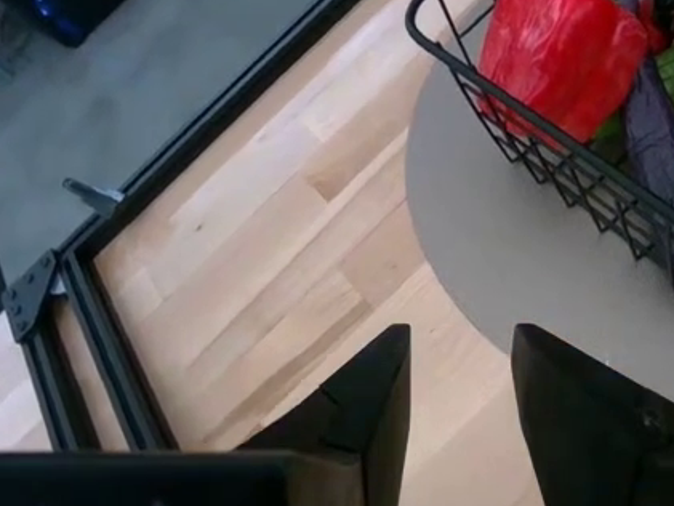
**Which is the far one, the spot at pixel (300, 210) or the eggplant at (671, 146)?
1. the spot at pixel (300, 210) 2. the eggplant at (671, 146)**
1

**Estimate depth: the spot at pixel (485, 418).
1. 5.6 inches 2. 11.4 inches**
2

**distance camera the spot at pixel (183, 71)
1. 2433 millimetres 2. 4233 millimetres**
1

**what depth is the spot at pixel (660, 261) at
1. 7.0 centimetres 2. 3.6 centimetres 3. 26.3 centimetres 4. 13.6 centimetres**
3

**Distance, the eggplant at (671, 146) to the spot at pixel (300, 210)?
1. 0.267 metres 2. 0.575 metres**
1

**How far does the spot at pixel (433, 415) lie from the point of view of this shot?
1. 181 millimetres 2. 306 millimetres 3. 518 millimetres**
2

